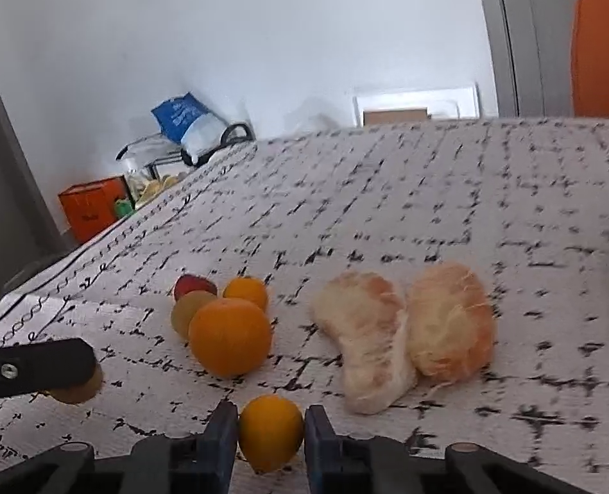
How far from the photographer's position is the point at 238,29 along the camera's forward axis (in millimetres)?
1785

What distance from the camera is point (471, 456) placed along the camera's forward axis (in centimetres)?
8.1

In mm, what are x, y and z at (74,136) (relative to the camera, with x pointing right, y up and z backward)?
(-1250, 643, -2389)

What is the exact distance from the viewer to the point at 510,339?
0.636ft

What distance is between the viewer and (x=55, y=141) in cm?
245.3

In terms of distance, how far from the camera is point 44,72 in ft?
7.30

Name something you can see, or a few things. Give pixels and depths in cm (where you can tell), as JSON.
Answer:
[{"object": "yellow-green fruit", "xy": [190, 311]}, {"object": "small orange fruit", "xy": [269, 432], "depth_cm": 11.6}]

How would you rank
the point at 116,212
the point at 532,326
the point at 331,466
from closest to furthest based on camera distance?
the point at 331,466, the point at 532,326, the point at 116,212

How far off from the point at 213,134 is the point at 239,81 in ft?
0.83

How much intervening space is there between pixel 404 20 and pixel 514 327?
1602 mm

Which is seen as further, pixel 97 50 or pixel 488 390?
pixel 97 50

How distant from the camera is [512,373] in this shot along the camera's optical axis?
0.18 m

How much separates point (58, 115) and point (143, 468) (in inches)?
108.01

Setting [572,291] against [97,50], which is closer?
[572,291]

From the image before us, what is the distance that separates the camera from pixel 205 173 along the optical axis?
1.724 ft

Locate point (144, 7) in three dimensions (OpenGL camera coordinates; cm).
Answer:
(-68.2, 108.6, -185.9)

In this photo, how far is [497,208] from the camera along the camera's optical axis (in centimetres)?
28.8

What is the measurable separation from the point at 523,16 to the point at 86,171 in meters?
2.28
